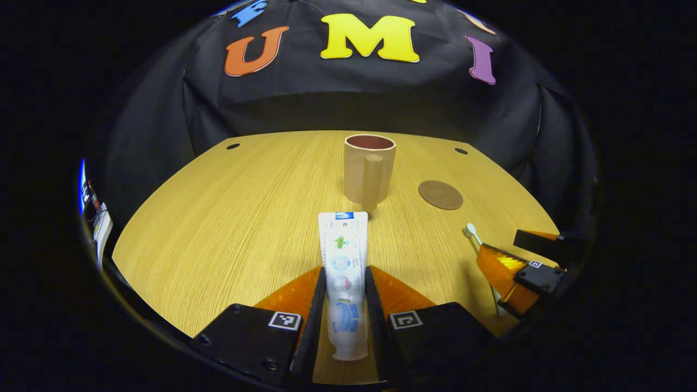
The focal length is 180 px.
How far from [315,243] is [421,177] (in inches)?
9.81

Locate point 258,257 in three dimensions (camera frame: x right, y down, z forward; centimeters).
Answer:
(-10.4, 7.7, 17.4)

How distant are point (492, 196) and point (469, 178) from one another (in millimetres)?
78

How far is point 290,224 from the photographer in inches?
8.66

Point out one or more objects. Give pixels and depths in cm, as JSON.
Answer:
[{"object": "toothpaste", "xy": [343, 272], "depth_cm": 13.3}, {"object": "cup", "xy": [368, 169], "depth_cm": 18.4}]

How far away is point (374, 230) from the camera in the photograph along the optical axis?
218 millimetres

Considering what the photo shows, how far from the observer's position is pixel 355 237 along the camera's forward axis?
14.1cm

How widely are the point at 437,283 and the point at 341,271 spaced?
0.115 metres

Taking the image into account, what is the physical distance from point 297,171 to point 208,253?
0.770ft

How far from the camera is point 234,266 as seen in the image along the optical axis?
0.521 ft

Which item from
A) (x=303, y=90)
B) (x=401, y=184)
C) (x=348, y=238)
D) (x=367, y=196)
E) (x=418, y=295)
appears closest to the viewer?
(x=418, y=295)

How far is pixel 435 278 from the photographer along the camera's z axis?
0.527ft

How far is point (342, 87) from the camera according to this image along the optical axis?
45.7 centimetres

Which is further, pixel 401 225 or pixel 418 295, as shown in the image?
pixel 401 225

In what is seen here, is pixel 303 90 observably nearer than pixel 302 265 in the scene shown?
No

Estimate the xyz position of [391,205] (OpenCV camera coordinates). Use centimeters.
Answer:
(6.5, 1.0, 25.6)

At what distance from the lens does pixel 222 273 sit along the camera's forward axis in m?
0.148

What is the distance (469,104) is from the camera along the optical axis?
0.457 meters
